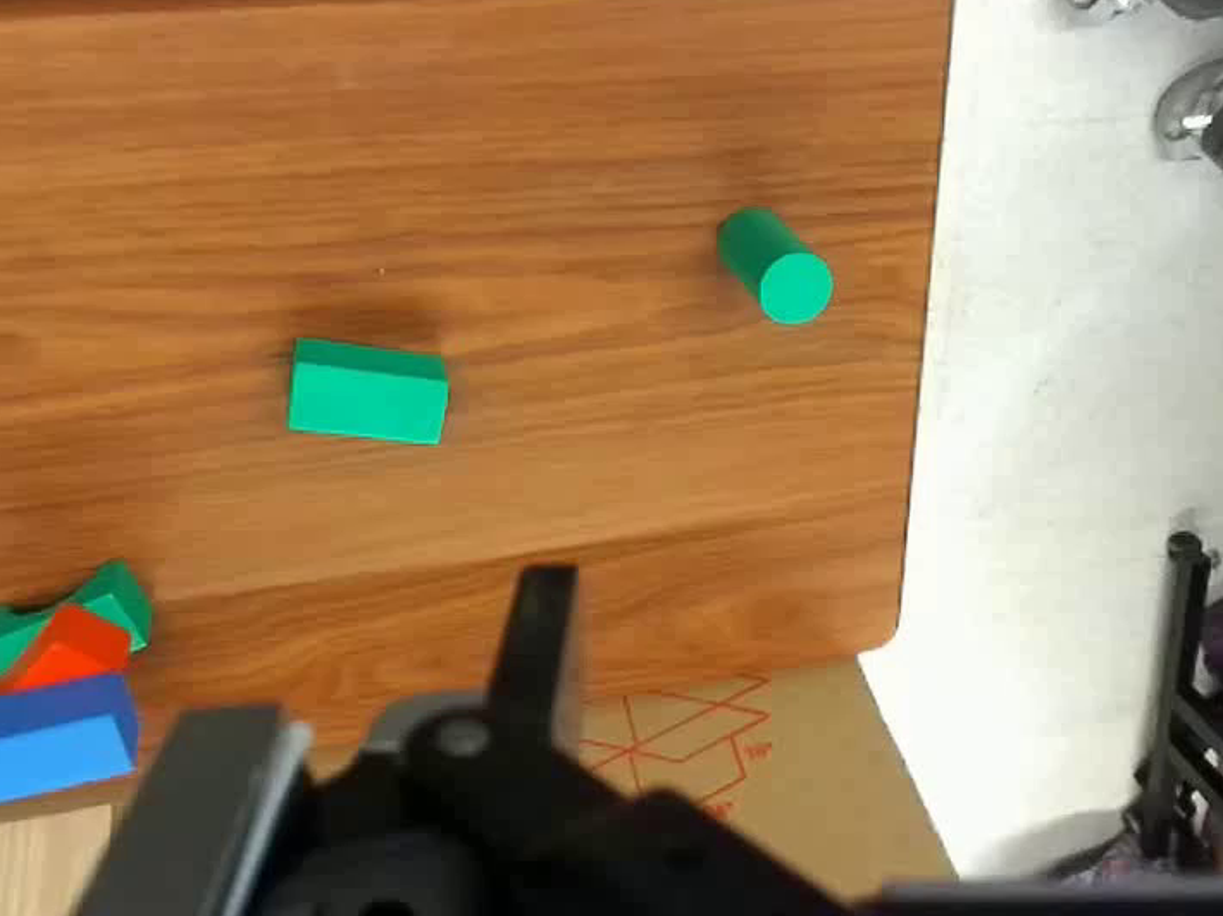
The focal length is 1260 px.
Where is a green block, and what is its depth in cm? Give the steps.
Position in the image: (367, 389)
Edges: (292, 384), (446, 400)
Span in pixels = √((446 − 292)² + (400 − 384)²) = 155 px
Physical span ≈ 5.9 cm
Distance = focal length × physical span ÷ span in pixels = 1260 × 5.9 ÷ 155 = 48.0 cm
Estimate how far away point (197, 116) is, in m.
0.457
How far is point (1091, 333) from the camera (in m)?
1.600
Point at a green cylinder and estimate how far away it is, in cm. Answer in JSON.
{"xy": [774, 260], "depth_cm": 49.0}
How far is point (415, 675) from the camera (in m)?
0.602
